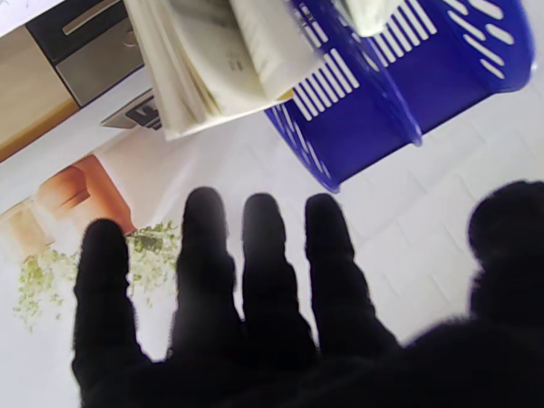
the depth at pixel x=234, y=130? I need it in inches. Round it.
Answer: Depth: 17 in.
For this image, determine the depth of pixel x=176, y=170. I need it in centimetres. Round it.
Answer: Close to 42 cm.
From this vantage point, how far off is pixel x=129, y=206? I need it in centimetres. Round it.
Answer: 41 cm or so.
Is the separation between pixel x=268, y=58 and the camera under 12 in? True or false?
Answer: True
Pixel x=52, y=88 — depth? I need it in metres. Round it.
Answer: Roughly 0.36 m.
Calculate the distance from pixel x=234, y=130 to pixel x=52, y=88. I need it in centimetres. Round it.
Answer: Looks like 23 cm.
